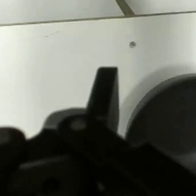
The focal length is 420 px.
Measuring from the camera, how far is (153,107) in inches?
18.85

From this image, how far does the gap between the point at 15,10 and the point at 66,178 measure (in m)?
0.718

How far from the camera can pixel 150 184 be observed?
86 mm

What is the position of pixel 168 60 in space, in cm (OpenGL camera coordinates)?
(8.6, 4.5, -50.9)

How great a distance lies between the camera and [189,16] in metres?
0.489

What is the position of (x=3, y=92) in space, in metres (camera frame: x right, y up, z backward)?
(-0.109, 0.008, -0.517)

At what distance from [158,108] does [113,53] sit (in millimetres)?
85

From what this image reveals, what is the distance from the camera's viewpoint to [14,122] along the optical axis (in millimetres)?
532

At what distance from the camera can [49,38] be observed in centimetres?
49.5

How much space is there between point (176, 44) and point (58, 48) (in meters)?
0.139

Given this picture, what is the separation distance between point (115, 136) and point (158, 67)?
1.342 feet

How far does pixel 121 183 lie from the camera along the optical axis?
0.299 feet

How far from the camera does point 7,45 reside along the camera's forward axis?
0.497m

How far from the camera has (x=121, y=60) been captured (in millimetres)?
506

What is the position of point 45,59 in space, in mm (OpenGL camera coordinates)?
(-59, 45, -504)

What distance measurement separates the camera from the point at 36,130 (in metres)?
0.537
